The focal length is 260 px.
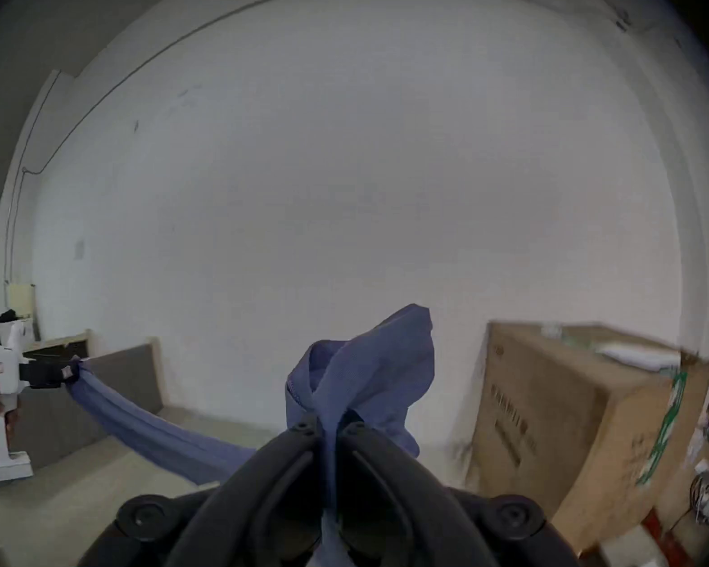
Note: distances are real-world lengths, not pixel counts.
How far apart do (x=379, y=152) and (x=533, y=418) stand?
3.073ft

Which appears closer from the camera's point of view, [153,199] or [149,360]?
[149,360]

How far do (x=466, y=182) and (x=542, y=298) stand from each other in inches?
19.47

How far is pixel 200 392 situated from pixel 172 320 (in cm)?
39.7

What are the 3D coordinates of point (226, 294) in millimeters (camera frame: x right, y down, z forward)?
(-540, 40, 991)

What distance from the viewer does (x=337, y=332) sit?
90.8cm

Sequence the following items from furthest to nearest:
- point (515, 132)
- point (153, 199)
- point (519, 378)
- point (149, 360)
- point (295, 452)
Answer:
point (153, 199) → point (149, 360) → point (515, 132) → point (519, 378) → point (295, 452)

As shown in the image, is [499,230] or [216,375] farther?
[216,375]

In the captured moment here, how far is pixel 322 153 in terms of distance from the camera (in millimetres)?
914

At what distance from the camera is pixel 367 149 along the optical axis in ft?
2.90

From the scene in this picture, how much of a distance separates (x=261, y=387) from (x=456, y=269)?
0.89 meters

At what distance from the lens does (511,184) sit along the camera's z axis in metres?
0.79

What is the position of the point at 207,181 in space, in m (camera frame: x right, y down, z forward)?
(-0.671, -0.497, 1.012)

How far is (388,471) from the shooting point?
0.198 feet

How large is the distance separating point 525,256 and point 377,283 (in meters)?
0.55

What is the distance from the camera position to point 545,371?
1.329ft

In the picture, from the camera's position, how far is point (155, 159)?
43.00 inches

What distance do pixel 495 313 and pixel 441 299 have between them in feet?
0.68

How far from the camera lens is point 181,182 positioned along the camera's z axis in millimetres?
1045

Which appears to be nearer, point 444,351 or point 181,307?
point 444,351

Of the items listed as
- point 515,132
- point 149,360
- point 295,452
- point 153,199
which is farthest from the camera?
point 153,199

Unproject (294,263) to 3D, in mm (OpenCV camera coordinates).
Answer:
(-222, -78, 934)

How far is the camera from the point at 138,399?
844 millimetres
